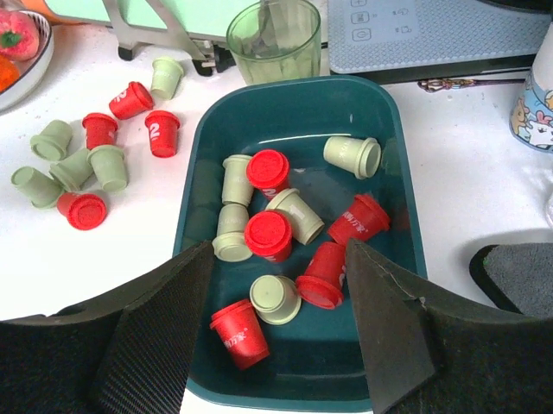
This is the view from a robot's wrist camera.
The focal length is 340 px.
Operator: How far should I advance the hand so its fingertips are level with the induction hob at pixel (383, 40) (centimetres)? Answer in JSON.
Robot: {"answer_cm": 24.1}
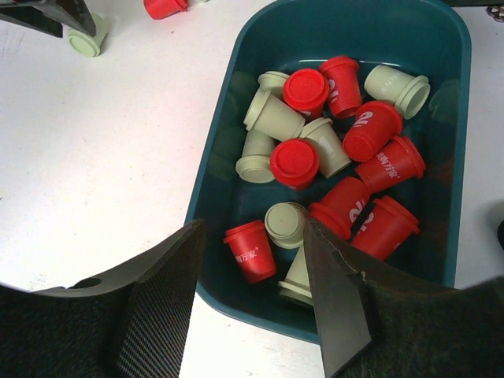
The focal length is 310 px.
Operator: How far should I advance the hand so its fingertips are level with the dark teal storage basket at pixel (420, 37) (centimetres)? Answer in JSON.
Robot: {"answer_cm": 16.2}
